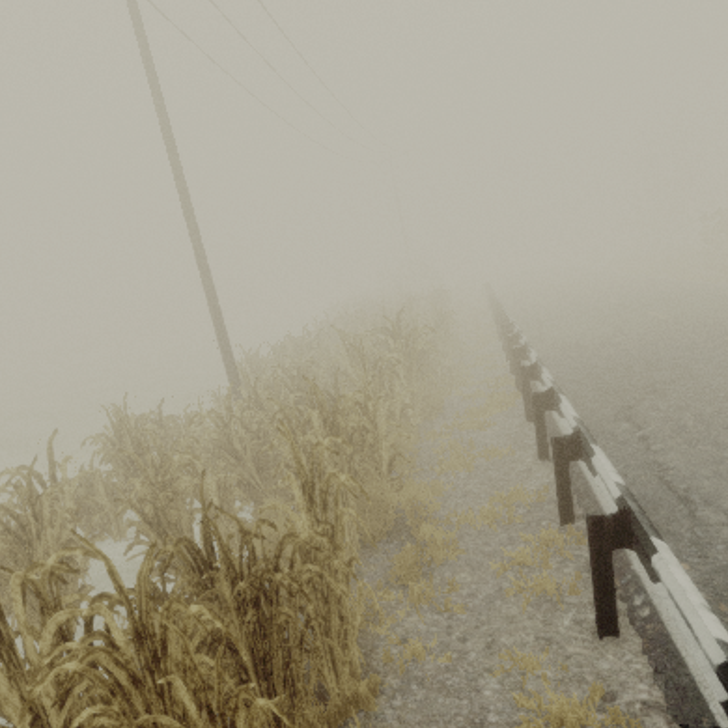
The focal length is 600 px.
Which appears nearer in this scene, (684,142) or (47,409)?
(47,409)

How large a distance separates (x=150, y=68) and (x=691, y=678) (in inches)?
559

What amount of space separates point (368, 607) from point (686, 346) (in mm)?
10371

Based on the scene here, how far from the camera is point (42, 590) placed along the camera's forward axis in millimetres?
2770

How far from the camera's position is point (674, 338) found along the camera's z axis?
14.1 meters

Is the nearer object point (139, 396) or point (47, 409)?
point (139, 396)

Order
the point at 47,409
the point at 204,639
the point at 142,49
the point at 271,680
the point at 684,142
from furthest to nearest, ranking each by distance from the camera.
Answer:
the point at 684,142, the point at 47,409, the point at 142,49, the point at 204,639, the point at 271,680

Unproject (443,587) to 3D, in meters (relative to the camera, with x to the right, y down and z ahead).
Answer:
(0.68, 2.01, 5.37)

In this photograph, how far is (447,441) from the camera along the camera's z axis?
986 cm

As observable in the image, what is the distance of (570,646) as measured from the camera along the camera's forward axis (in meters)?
4.34

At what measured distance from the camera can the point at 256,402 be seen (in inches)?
376

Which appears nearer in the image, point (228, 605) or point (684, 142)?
point (228, 605)

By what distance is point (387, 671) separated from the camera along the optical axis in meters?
4.27

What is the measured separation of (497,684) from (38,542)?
4.32 metres

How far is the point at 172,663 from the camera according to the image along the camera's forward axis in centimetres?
255

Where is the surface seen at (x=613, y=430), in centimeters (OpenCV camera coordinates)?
(326, 94, 858)

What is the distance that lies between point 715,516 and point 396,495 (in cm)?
278

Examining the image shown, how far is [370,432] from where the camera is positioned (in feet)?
22.8

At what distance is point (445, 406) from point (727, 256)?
2637 cm

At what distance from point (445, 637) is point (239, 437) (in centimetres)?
470

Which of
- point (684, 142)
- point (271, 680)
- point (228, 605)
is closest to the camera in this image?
point (228, 605)
